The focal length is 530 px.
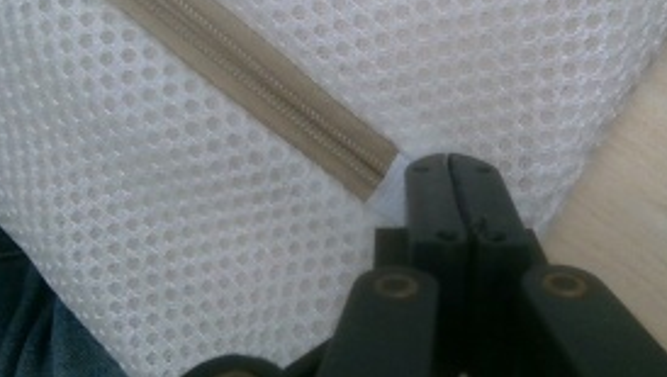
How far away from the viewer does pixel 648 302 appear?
0.329 ft

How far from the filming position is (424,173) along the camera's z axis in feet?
0.283

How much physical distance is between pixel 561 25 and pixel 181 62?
0.078 meters

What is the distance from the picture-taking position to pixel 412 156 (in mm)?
108

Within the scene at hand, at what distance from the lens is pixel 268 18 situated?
11.3cm

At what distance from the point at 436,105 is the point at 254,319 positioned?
55 mm

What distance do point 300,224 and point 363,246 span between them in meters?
0.017

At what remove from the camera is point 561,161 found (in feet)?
0.336

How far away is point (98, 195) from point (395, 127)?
0.066 m

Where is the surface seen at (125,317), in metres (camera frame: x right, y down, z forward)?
(-0.042, 0.026, 0.116)

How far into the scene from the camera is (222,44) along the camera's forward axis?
11.5cm

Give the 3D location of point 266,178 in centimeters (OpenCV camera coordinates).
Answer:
(-1.4, -0.2, 11.3)

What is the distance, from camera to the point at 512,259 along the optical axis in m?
0.064

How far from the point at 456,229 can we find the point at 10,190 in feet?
0.346

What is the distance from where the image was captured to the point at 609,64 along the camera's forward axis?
0.097 meters

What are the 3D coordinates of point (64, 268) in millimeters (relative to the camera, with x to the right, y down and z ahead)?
(-57, 17, 123)

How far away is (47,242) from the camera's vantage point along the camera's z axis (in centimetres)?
12.5

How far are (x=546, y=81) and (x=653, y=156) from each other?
27 mm
